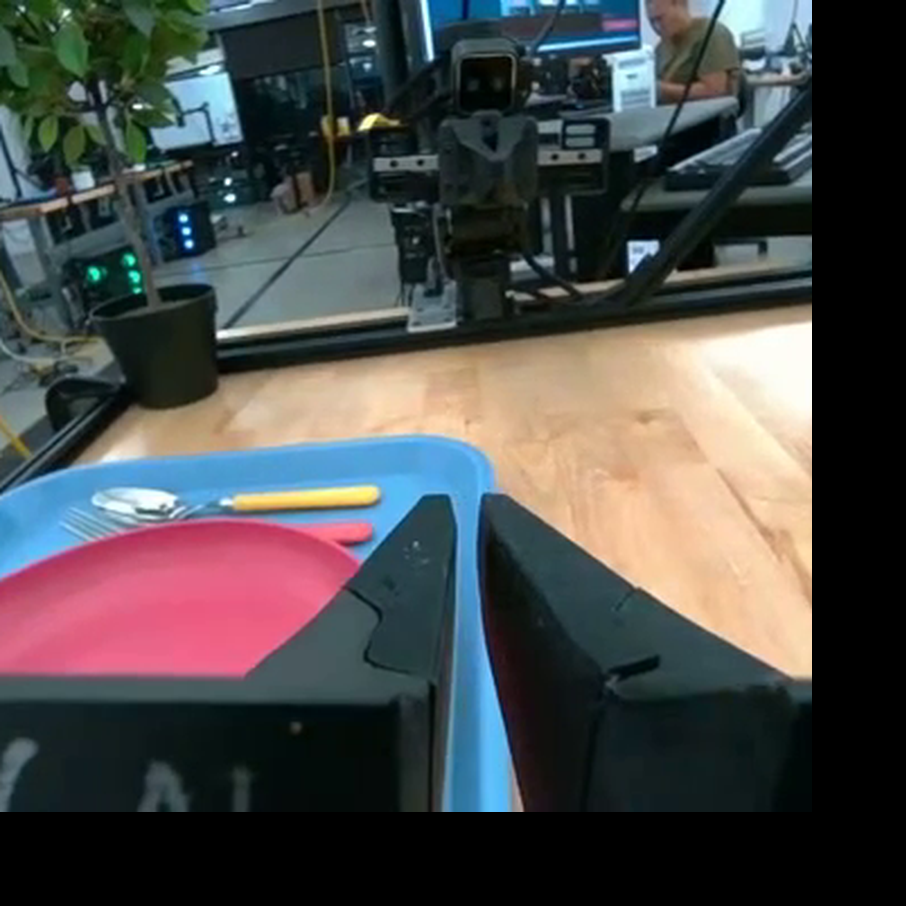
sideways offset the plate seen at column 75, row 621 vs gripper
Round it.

18 centimeters to the left.

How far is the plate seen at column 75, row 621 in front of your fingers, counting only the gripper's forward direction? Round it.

Something like 23 centimeters.

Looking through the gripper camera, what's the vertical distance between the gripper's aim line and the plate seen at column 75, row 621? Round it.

Offset is 18 centimeters down.

